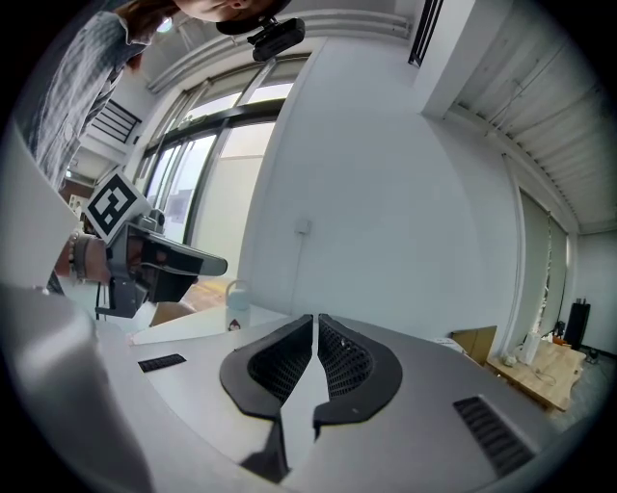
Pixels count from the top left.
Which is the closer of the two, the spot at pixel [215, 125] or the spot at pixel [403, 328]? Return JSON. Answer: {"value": "spot at pixel [403, 328]"}
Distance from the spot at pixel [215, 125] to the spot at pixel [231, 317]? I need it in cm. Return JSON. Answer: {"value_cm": 236.4}
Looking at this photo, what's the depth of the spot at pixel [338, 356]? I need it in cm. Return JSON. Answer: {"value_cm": 7.9}
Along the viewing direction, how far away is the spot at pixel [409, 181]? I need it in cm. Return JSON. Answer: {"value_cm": 77.4}
